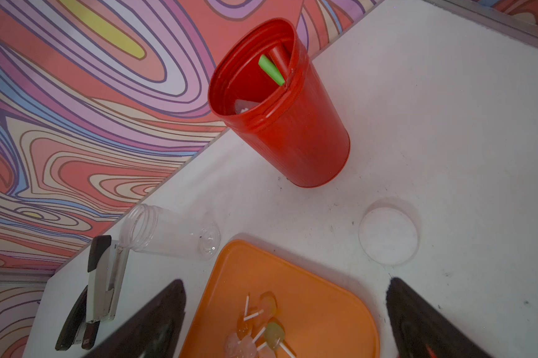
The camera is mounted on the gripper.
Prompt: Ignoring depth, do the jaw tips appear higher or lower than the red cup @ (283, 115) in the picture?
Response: lower

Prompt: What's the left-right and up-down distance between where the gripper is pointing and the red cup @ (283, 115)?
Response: left 0.2 inches, then up 1.9 inches

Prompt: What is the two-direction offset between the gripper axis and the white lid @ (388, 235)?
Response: right 3.9 inches, then down 2.3 inches

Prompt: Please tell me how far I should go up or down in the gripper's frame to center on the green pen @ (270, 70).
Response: up 3.1 inches

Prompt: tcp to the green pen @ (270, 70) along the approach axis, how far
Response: about 7.9 inches

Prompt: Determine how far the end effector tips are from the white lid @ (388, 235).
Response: about 6.0 inches

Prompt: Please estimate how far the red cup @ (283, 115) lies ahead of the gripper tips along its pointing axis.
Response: about 4.7 inches

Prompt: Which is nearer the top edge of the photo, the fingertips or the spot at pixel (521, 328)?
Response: the fingertips

